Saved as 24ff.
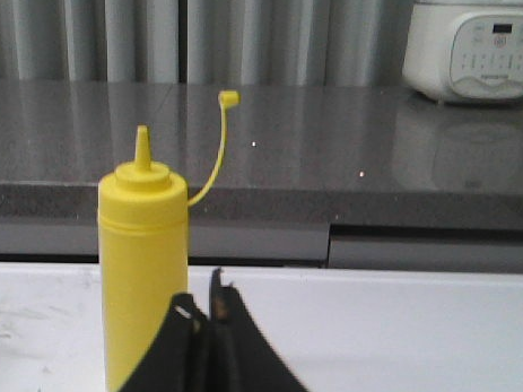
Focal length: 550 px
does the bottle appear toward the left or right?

left

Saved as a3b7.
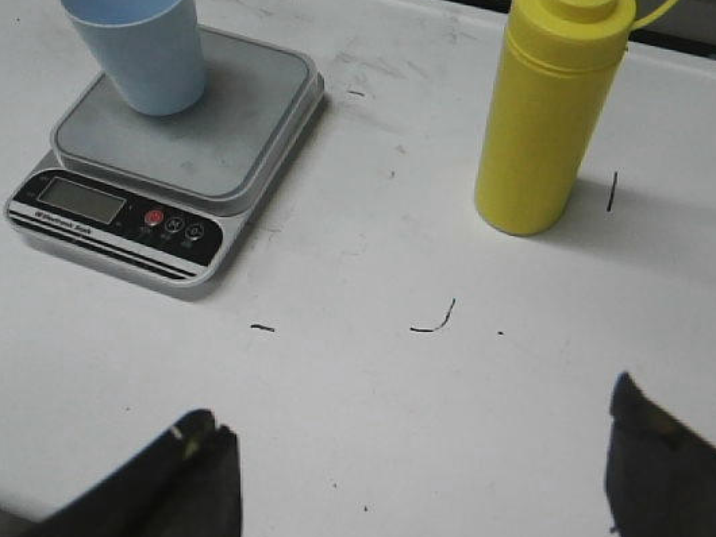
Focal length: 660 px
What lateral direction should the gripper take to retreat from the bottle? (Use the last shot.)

left

